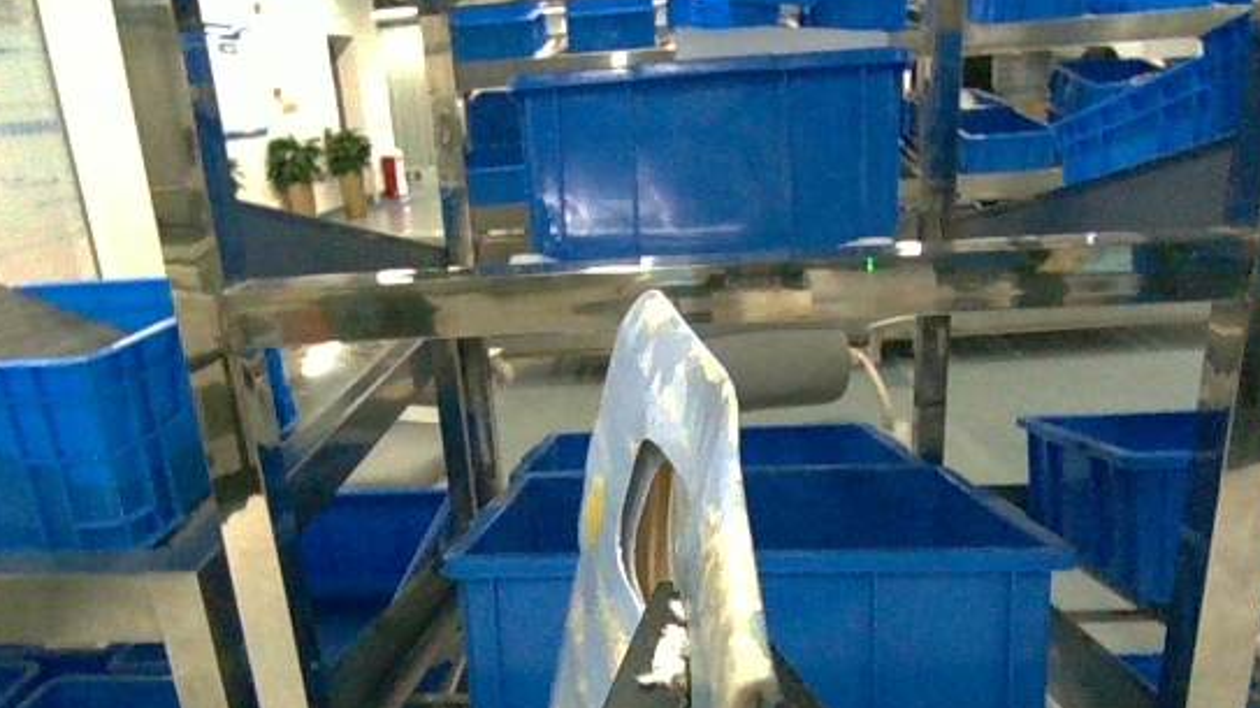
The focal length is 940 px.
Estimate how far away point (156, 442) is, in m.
0.73
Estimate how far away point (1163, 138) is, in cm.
94.5
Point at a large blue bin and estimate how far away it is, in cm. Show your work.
Pixel: (762, 154)
Edges: (533, 172), (897, 146)
Size in the image = sqrt((897 - 533)^2 + (172 - 146)^2) = 365 px
Real size ≈ 31.9 cm
Distance = focal length * real size / size in the image = 940 * 31.9 / 365 = 82.2 cm
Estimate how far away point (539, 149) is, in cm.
83.3
